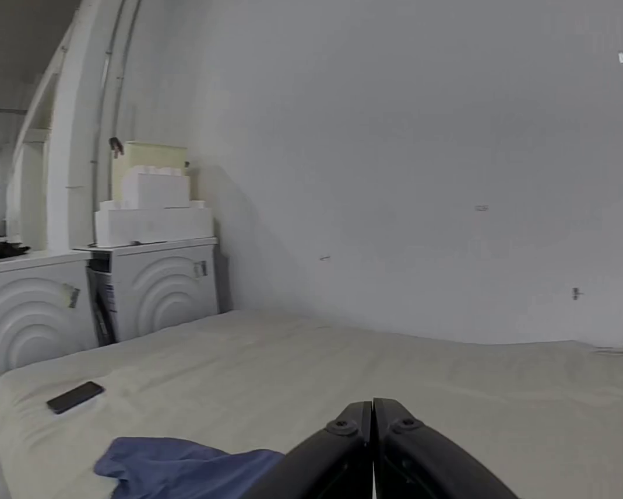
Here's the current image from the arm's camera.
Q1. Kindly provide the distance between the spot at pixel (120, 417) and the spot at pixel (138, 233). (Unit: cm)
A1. 89.5

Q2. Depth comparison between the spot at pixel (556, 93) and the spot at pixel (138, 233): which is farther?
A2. spot at pixel (138, 233)

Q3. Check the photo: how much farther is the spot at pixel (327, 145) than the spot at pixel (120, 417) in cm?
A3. 73.4

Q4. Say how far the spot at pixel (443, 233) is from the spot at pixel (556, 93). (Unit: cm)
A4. 65.7

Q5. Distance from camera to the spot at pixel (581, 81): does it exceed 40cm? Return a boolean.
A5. true

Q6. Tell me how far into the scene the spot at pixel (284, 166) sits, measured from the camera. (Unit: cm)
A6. 150.3

